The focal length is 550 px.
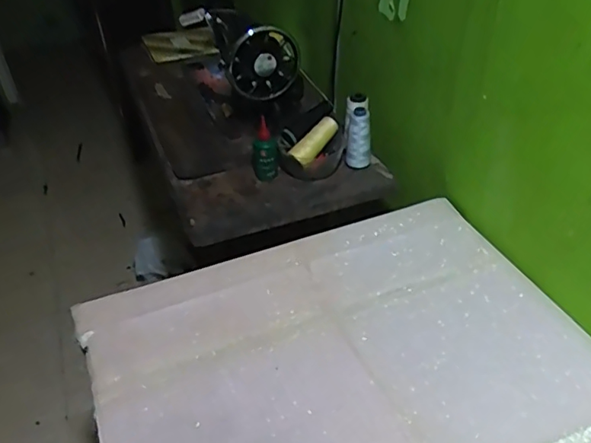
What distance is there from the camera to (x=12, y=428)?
152.3cm

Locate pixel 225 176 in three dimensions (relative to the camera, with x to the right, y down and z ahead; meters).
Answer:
(-0.133, -0.085, 1.054)

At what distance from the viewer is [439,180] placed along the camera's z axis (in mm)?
971

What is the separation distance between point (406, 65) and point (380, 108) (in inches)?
4.77

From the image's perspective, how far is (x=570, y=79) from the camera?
65.6cm

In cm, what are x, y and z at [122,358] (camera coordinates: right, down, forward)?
(-22.6, 18.0, 72.3)

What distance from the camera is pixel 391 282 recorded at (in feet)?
2.622

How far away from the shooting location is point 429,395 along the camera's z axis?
2.196ft

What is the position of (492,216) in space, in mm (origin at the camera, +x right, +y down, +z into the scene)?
(308, -8, 865)

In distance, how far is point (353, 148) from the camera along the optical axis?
103.8 centimetres

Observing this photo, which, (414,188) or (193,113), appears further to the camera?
(193,113)

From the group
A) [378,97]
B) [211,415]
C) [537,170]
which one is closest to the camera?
[211,415]

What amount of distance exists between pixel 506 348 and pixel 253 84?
661mm

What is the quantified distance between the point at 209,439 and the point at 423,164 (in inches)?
24.49

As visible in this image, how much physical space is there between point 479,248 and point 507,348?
0.631 feet

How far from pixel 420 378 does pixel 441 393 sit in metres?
0.030

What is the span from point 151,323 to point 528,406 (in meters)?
0.492

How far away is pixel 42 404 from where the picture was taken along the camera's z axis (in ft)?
5.217

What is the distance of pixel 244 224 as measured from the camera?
3.093 ft

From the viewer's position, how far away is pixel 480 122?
0.853 m

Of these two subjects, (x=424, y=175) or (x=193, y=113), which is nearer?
(x=424, y=175)

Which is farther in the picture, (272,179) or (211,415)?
(272,179)

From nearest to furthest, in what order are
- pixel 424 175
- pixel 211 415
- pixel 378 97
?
pixel 211 415 < pixel 424 175 < pixel 378 97
